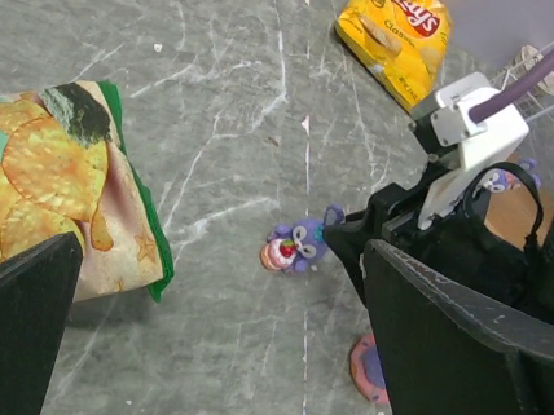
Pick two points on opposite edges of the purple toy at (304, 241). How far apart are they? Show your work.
Physical size ~ 3.8 cm
Edges: (297, 222), (313, 263)
Size in pixels = sqrt((313 - 297)**2 + (263 - 222)**2) = 44 px
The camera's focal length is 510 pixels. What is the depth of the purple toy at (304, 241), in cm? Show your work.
Distance from the camera = focal length * physical size / size in pixels = 510 * 3.8 / 44 = 44.0 cm
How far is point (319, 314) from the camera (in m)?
0.460
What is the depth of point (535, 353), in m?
0.066
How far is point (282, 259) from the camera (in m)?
0.435
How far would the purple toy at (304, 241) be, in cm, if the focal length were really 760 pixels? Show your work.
Distance from the camera = focal length * physical size / size in pixels = 760 * 3.8 / 44 = 65.6 cm
